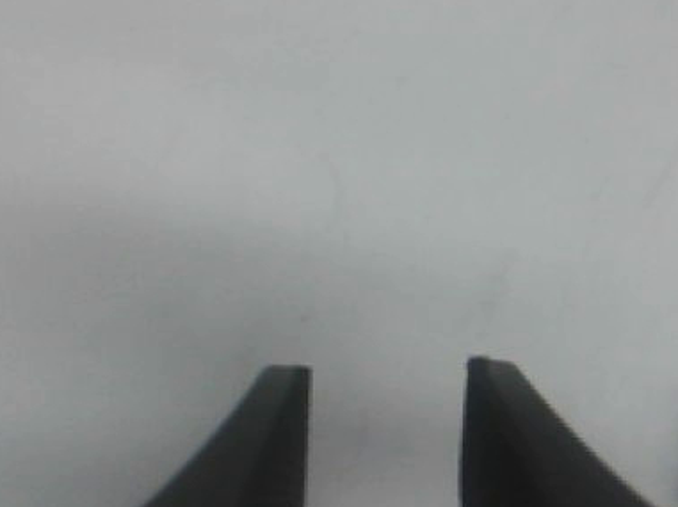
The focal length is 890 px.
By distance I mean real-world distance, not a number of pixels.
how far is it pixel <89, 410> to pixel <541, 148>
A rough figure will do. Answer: 15 centimeters
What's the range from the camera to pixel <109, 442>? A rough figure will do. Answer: 25 centimeters
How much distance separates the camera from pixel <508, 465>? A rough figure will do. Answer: 10 centimeters
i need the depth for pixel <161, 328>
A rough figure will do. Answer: 25 centimeters
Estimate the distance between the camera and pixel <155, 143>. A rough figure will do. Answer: 23 centimeters
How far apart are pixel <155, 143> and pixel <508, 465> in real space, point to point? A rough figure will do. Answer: 16 centimeters
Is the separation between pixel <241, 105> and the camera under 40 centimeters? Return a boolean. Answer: True
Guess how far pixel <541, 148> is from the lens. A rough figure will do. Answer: 26 centimeters
